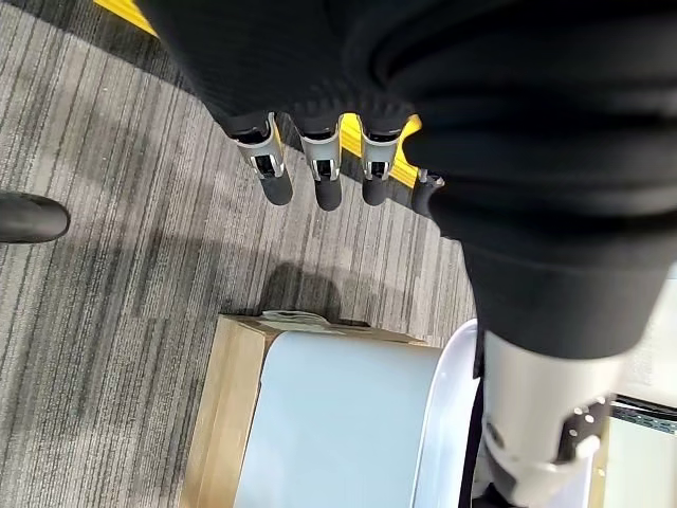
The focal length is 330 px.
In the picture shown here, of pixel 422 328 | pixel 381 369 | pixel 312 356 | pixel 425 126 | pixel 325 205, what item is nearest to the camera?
pixel 425 126

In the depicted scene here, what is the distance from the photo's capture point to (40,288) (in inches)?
18.29

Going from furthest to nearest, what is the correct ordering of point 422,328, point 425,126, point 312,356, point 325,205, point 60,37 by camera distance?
point 422,328, point 60,37, point 312,356, point 325,205, point 425,126

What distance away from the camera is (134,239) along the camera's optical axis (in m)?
0.533

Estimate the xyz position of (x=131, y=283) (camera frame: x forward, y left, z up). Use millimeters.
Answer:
(532, 342, -15)

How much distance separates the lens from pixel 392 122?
0.371ft

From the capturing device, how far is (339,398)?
322 mm

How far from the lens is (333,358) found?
0.346 meters

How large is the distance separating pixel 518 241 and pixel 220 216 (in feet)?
2.062

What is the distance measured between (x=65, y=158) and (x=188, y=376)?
0.387m

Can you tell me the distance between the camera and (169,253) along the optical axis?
56.4 cm

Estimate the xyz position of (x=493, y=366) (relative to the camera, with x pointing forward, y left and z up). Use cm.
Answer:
(7.0, -3.1, -2.0)

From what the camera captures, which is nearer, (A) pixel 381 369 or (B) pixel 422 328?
(A) pixel 381 369

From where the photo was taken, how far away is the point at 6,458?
0.447 meters

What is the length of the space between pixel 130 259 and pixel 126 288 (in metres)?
0.046

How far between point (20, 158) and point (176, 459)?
0.523 meters

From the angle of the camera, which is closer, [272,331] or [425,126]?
[425,126]

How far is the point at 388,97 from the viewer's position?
6.7 cm

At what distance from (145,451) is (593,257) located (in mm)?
694

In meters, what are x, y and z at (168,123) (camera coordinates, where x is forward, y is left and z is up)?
(0.557, 0.296, 0.251)

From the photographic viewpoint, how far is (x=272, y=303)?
69.2cm

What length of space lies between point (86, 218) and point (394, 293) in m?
0.705

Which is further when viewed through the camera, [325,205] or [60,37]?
[60,37]
